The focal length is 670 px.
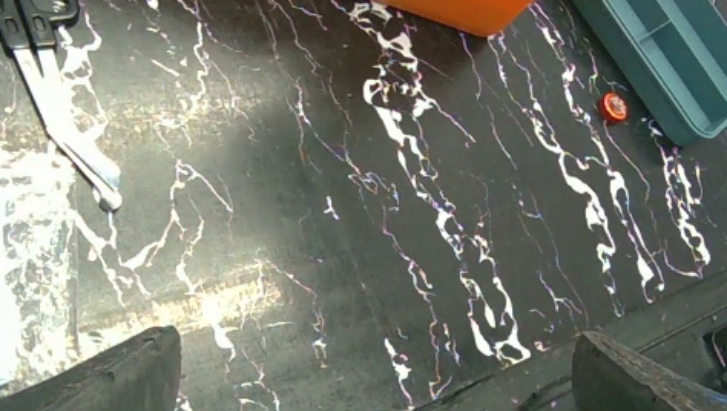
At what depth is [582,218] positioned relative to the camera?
50.8 cm

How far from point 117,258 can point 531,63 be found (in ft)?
1.20

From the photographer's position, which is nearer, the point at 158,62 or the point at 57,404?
the point at 57,404

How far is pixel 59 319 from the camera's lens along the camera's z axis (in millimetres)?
319

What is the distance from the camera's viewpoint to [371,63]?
1.559 ft

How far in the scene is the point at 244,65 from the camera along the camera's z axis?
0.43m

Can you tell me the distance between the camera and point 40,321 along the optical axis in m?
0.32

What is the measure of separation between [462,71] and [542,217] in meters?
0.12

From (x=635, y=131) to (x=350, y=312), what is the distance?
0.34 m

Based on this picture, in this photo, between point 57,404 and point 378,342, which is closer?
point 57,404

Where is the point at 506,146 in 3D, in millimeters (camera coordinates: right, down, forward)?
(108, -44, 502)

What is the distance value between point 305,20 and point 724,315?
415 mm

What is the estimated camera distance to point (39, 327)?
31.3 cm

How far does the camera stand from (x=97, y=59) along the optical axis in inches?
15.17

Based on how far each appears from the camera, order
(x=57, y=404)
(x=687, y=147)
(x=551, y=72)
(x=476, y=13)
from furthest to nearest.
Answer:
1. (x=687, y=147)
2. (x=551, y=72)
3. (x=476, y=13)
4. (x=57, y=404)

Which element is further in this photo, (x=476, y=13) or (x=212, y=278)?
(x=476, y=13)

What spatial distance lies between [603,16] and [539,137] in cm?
14.9

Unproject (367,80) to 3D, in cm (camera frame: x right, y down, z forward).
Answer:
(0.3, -8.5, 46.7)

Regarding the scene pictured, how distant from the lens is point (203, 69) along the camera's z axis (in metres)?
0.41

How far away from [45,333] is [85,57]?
159 mm

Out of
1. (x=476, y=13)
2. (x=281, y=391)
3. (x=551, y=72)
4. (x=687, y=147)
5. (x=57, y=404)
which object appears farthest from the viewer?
(x=687, y=147)

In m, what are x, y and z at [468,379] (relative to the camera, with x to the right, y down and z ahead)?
(0.066, 0.110, 0.408)

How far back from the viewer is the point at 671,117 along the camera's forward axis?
58.4 cm
